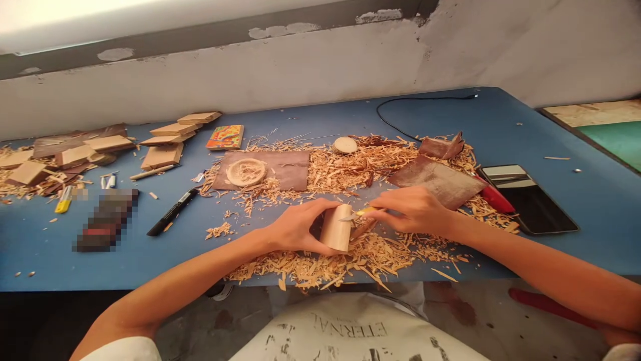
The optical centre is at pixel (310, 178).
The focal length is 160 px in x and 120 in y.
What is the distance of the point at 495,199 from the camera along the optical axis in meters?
0.276

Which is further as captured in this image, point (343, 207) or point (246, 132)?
point (246, 132)

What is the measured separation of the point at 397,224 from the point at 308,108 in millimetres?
497

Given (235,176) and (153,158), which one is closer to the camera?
(235,176)

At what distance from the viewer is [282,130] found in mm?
457

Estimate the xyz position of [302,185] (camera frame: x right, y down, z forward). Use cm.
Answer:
(-1.7, 2.0, 34.5)

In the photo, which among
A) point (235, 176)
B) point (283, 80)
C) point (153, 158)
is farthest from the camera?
point (283, 80)

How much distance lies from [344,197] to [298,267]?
183mm

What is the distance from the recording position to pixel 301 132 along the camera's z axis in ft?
1.457

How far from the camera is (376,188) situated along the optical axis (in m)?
0.332

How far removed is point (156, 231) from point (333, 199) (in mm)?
370

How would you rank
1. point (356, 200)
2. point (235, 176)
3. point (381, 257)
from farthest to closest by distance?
1. point (235, 176)
2. point (356, 200)
3. point (381, 257)

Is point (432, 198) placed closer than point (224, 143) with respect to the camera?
Yes

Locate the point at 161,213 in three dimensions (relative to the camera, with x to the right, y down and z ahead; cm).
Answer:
(-33.4, 10.4, 35.4)

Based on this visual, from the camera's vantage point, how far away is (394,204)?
21.9 cm

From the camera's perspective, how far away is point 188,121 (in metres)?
0.462

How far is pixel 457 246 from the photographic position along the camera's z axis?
0.262m

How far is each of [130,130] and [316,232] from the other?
0.794 m

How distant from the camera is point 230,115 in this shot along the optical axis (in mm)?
541

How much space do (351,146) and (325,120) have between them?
0.516ft

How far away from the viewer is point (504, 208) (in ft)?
0.888

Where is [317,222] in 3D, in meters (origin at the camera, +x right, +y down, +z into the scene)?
(0.014, 0.112, 0.305)

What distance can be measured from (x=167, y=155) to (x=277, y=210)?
0.365 m
